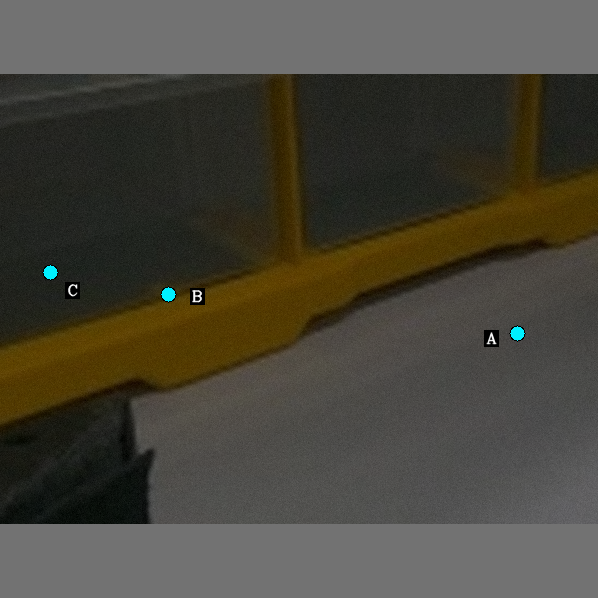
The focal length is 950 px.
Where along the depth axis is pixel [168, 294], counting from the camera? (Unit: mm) ~325 mm
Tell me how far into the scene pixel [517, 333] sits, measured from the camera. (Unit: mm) ~342 mm
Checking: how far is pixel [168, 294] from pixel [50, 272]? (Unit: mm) ~38 mm
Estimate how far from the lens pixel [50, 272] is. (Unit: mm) ~302 mm
